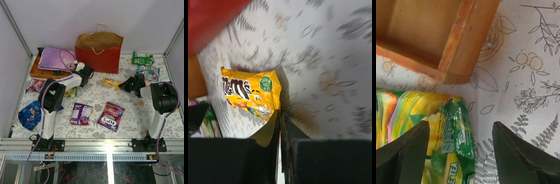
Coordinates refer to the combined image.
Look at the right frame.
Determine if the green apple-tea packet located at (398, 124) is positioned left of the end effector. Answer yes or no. Yes
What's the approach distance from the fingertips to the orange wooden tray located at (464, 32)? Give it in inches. 1.0
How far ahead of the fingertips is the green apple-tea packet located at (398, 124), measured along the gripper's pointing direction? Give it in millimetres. 8
